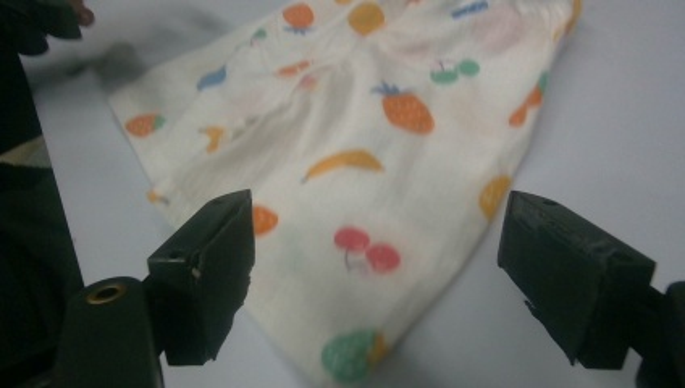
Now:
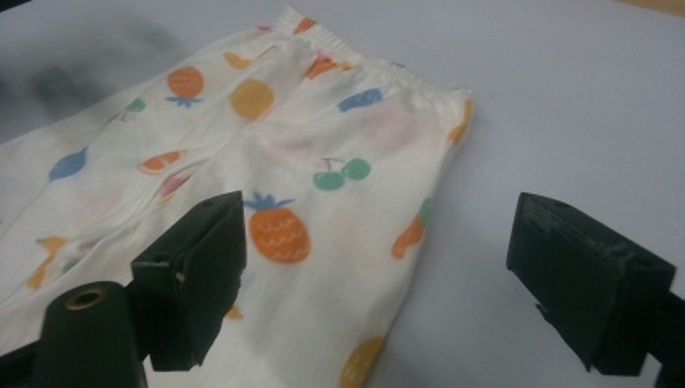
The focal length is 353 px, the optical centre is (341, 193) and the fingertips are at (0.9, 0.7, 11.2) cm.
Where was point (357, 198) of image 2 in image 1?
[471, 89]
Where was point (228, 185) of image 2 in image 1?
[357, 80]
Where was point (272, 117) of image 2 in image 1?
[390, 28]
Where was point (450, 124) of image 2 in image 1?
[556, 24]
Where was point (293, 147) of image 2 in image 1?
[409, 52]
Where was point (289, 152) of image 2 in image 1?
[406, 56]
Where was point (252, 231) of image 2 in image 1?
[386, 109]
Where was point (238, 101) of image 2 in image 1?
[355, 19]
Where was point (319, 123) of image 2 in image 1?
[433, 29]
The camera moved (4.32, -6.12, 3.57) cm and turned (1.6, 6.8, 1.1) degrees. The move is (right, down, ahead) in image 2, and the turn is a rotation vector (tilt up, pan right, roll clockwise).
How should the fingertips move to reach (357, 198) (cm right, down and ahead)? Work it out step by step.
In image 1: (471, 89)
Lens distortion: small
Without the rotation = (471, 89) rotated by (-1.6, -6.8, -1.1) degrees = (423, 101)
Disparity in y = 101 - 198 = -97 px
Pixels from centre = 101 - 193 = -92 px
Depth = (focal length · move down - pixels from centre · move ahead) / disparity = (353 · (-6.12) - (-92) · 3.57) / (-97) = (-2160.36 - (-328.44)) / (-97) = -1831.92 / (-97) = 18.9 cm
Right of the camera = (x - centre x) · depth / focal length = (357 - 341) · 18.9 / 353 = 0.9 cm
Down from the camera = (y - centre y) · depth / focal length = (198 - 193) · 18.9 / 353 = 0.3 cm
Offset = (right, down, depth) - fingertips = (0.9, 0.3, 18.9) - (0.9, 0.7, 11.2) = (0.0, -0.4, 7.7) cm
If I closed now, would that point be between the fingertips? no
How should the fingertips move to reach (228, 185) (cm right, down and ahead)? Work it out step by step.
In image 1: (357, 80)
Lens distortion: small
Without the rotation = (357, 80) rotated by (-1.6, -6.8, -1.1) degrees = (313, 91)
Disparity in y = 91 - 185 = -94 px
Pixels from centre = 91 - 193 = -102 px
Depth = (focal length · move down - pixels from centre · move ahead) / disparity = (353 · (-6.12) - (-102) · 3.57) / (-94) = (-2160.36 - (-364.14)) / (-94) = -1796.22 / (-94) = 19.1 cm
Right of the camera = (x - centre x) · depth / focal length = (228 - 341) · 19.1 / 353 = -6.1 cm
Down from the camera = (y - centre y) · depth / focal length = (185 - 193) · 19.1 / 353 = -0.4 cm
Offset = (right, down, depth) - fingertips = (-6.1, -0.4, 19.1) - (0.9, 0.7, 11.2) = (-7.0, -1.1, 7.9) cm
If I closed now, would that point be between the fingertips? no
